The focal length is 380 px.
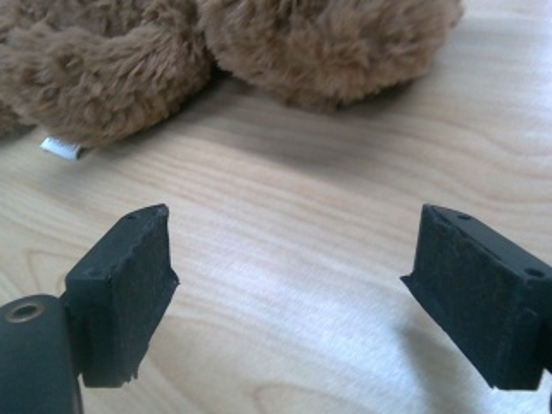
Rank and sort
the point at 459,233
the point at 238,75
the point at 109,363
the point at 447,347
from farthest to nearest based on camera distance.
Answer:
the point at 238,75 → the point at 447,347 → the point at 459,233 → the point at 109,363

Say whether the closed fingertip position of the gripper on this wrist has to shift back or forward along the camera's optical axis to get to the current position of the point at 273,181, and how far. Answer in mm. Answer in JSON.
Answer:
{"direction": "forward", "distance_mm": 52}

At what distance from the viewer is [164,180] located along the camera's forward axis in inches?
7.15

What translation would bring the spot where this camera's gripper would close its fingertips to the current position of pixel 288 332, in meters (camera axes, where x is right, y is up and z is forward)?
(0.000, -0.034, 0.008)

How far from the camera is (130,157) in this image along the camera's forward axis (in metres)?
0.200

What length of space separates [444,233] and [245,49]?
0.355ft

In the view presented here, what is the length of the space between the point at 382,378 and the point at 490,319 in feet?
0.147

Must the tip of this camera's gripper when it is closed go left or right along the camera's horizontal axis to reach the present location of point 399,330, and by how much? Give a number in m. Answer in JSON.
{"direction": "right", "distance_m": 0.033}

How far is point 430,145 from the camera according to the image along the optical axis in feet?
0.521

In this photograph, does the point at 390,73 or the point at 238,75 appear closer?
the point at 390,73

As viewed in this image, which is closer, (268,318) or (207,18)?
(268,318)

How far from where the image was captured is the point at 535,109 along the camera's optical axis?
0.159m

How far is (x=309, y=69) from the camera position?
0.482ft

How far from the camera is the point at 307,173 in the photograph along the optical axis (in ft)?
0.537

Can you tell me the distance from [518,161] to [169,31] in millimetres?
165

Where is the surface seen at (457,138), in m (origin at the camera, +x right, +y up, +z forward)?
(0.075, 0.028, 0.158)

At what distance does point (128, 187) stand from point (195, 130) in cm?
4.8

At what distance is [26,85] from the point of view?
0.159 metres

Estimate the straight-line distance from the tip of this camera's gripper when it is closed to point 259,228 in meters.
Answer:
0.039

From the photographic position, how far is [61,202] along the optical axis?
0.617ft

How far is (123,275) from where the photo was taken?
0.204ft

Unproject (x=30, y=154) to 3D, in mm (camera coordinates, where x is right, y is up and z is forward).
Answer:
(-153, 33, 226)

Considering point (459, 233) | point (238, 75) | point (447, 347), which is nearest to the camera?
point (459, 233)

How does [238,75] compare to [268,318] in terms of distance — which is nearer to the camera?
[268,318]

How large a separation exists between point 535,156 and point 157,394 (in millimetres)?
158

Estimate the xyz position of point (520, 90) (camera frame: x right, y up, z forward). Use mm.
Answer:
(107, 51, 168)

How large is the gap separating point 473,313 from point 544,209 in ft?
0.247
